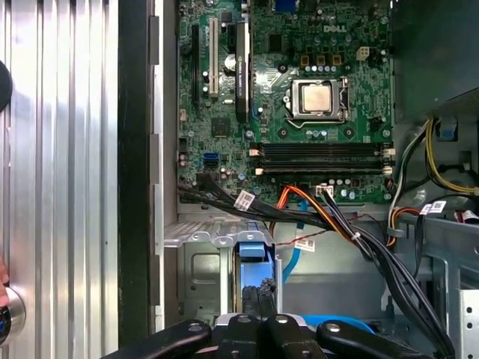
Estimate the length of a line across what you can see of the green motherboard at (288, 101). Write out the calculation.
Physical size ≈ 24.4 cm
Opposite edges: (179, 101), (391, 101)
Size in pixels = 391 − 179 = 212 px
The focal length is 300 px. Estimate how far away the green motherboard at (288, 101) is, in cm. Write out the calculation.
Depth = focal length × physical size / size in pixels = 300 × 24.4 / 212 = 34.5 cm
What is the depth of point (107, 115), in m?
0.358
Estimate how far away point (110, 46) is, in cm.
35.9
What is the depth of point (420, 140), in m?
0.327
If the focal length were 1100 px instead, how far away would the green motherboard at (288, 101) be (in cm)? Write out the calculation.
Depth = focal length × physical size / size in pixels = 1100 × 24.4 / 212 = 126.6 cm
